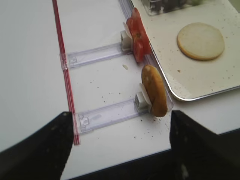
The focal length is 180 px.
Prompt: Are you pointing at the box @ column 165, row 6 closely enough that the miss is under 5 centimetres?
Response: No.

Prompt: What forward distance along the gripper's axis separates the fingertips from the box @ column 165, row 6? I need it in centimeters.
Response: ~36.8 centimetres.

